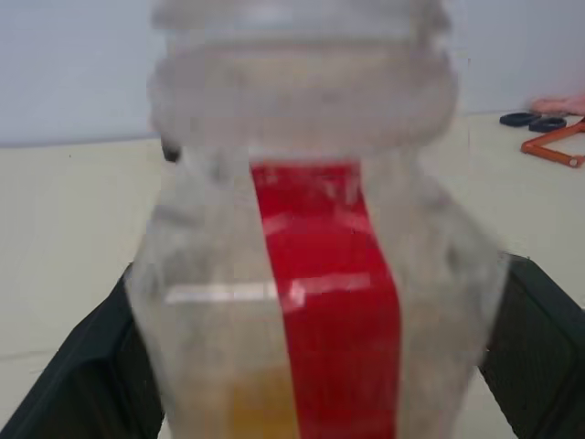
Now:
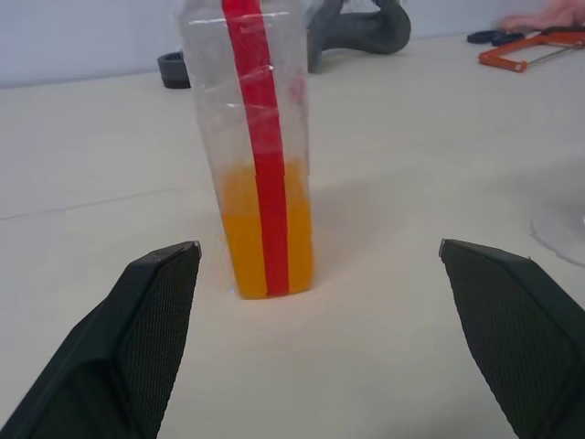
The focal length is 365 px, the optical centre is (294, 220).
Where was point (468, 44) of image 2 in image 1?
[502, 126]
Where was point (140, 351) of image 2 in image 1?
on the gripper
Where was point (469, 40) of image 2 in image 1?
[502, 122]
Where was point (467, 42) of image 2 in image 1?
[500, 124]
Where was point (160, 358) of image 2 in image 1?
on the gripper
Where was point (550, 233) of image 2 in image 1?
out of view
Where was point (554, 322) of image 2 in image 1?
on the gripper
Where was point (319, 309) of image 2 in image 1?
out of view
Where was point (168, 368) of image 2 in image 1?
on the gripper
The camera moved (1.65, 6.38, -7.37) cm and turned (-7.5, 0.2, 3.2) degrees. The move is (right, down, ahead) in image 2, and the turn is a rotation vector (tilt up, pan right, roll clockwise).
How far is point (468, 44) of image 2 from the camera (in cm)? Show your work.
Same point in image 1: (502, 126)
Lens distortion: small
With the camera's turn undone = (502, 126) rotated by (7.5, -0.2, -3.2) degrees = (503, 61)
Disparity in x = 503 - 468 = 35 px
Pixels from centre = 503 - 294 = 209 px
Depth = (focal length * move right - pixels from centre * move ahead) / disparity = (365 * 1.65 - 209 * (-7.37)) / 35 = (602.25 - (-1540.33)) / 35 = 2142.58 / 35 = 61.2 cm
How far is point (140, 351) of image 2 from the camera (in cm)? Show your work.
Same point in image 1: it moves with the camera, so can't triangulate
Depth: about 6.4 cm
